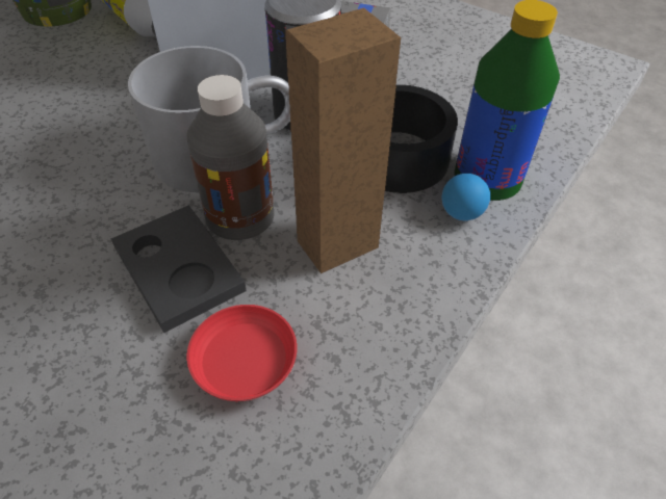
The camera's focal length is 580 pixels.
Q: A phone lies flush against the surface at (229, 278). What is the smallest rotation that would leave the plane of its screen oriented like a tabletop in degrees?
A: ~0°.
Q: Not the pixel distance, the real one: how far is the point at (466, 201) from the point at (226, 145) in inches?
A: ~7.7 inches.
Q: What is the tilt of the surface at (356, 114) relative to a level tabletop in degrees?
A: ~90°.
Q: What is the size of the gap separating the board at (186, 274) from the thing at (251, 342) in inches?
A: ~0.6 inches.
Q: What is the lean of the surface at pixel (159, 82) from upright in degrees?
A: ~0°.
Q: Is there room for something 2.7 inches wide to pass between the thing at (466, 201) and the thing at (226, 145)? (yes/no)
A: Yes.
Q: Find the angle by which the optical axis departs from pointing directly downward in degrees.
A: ~40°.
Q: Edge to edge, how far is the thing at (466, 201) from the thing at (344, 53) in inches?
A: ~2.6 inches.
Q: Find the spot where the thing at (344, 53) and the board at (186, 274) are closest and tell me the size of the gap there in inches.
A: ~2.3 inches.
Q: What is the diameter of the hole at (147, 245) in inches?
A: ~0.9 inches.
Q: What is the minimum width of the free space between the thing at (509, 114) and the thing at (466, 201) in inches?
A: ~0.2 inches.
